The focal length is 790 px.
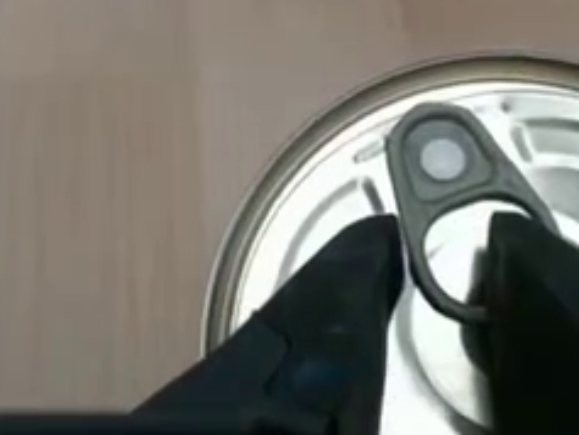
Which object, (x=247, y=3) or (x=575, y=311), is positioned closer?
(x=575, y=311)

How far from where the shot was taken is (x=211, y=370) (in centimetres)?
6.8

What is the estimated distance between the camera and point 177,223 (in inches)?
5.14

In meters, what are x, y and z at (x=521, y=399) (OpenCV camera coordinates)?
(0.027, 0.021, 0.094)

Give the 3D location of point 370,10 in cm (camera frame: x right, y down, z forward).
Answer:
(1.5, -3.8, 14.3)

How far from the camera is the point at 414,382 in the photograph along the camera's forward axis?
0.356 ft

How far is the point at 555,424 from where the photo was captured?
0.08 m

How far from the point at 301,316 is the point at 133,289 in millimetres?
56

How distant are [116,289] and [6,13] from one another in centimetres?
5.8

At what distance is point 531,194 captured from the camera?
11.8cm

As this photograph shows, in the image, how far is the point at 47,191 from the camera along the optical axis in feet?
0.44

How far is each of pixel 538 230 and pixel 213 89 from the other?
0.07m

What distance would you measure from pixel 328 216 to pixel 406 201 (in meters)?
0.01

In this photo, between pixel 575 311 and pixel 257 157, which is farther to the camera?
pixel 257 157

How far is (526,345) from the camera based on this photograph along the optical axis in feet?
0.30

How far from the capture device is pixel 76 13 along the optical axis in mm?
145

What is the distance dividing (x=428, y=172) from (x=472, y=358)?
0.093ft

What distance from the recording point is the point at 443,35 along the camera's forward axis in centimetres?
14.2

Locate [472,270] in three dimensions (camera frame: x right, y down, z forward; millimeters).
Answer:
(26, 7, 113)
